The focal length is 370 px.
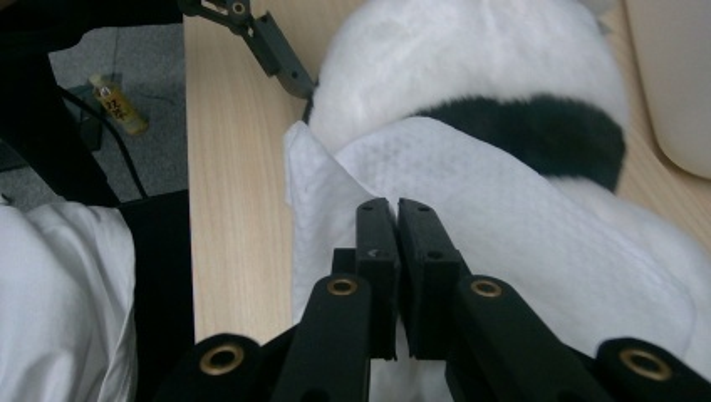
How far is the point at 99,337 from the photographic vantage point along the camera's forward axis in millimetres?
285

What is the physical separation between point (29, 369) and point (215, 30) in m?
0.299

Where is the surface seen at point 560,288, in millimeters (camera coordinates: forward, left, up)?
(111, -63, -27)

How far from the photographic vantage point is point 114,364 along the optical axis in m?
0.279

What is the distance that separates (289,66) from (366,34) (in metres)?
0.041

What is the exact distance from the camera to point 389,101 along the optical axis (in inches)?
5.46

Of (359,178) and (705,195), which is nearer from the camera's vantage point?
(359,178)

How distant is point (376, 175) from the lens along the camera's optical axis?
0.123 meters

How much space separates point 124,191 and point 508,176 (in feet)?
3.860

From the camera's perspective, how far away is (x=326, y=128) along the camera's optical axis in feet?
0.517

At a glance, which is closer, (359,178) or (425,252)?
(425,252)

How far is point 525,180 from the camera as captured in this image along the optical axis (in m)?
0.119

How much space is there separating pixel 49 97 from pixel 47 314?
0.751 feet

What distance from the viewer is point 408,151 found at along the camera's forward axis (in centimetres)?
12.2

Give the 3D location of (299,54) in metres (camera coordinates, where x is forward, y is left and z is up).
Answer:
(0.315, 0.048, 0.127)

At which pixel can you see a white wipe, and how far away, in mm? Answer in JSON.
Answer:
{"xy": [518, 252], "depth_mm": 112}

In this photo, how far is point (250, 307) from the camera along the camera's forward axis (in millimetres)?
209

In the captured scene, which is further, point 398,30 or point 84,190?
point 84,190
